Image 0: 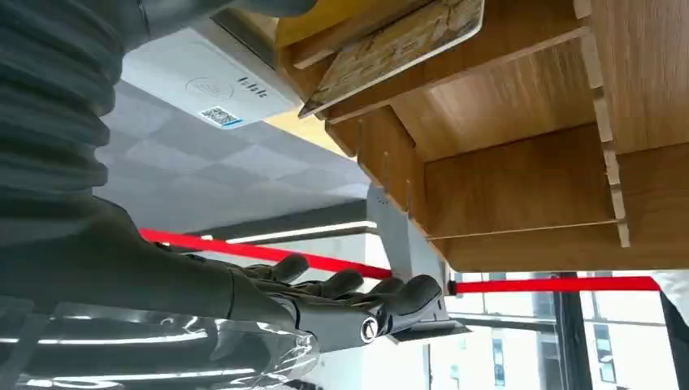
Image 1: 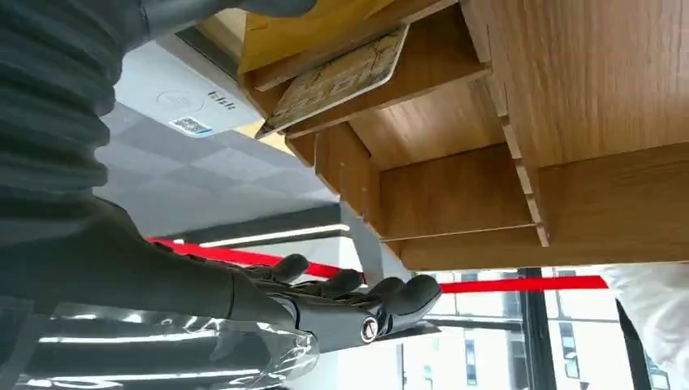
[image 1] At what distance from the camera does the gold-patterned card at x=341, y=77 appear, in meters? 0.12 m
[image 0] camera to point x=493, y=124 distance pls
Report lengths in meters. 0.19 m
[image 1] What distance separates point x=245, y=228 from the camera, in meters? 4.07 m
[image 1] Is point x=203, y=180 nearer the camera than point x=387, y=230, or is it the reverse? point x=387, y=230
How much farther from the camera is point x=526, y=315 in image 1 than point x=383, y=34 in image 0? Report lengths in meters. 2.86 m
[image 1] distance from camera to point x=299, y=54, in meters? 0.15 m
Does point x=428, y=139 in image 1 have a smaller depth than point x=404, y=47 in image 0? no
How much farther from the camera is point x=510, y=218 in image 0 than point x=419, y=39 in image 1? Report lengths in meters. 0.04 m
